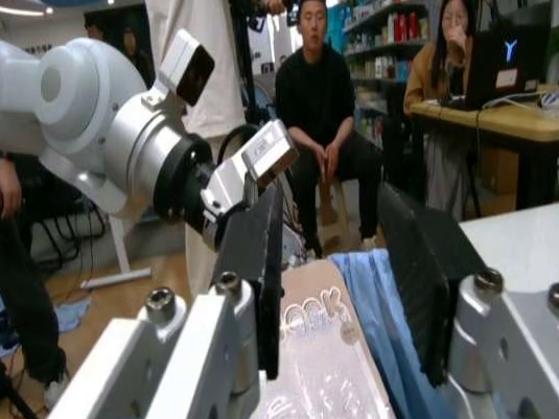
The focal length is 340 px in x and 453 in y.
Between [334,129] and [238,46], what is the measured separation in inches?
45.58

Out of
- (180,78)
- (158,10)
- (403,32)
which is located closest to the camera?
(180,78)

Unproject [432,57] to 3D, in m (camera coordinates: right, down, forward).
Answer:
(0.930, -0.692, 2.009)

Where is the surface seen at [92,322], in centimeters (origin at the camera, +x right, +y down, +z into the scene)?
(-114.2, 51.8, 212.6)

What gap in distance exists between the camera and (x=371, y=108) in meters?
3.467

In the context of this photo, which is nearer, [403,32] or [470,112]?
[470,112]

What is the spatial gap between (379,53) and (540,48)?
6.595 feet

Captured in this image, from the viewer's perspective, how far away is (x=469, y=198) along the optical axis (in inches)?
80.17

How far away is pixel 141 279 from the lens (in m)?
2.504

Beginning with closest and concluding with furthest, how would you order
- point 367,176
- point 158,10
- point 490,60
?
1. point 158,10
2. point 490,60
3. point 367,176

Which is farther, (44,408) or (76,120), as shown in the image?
(44,408)

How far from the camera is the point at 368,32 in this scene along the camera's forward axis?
3631 mm

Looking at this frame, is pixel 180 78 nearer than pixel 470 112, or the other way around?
pixel 180 78

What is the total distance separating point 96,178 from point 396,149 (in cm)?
198.3

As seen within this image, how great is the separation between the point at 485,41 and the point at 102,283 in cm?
258.8

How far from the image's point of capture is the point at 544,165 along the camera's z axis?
103.1 cm

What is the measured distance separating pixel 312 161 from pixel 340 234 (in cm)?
50.2

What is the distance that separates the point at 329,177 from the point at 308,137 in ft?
0.765

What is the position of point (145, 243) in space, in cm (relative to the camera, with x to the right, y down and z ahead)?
(-118.1, 22.9, 306.5)

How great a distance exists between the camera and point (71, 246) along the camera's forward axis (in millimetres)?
3184

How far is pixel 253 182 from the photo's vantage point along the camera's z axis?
0.272 metres

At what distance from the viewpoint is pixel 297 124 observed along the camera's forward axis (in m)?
2.188

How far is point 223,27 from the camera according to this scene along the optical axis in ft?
3.252
